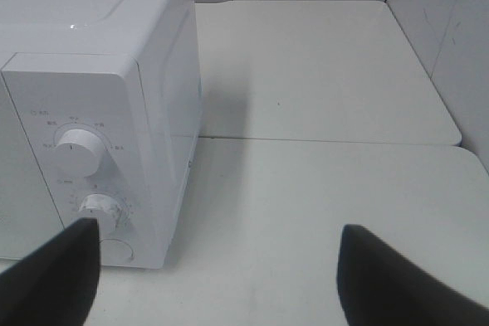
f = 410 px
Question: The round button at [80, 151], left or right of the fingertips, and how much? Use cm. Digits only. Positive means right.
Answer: -10.7

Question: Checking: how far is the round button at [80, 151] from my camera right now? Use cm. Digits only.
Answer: 32.3

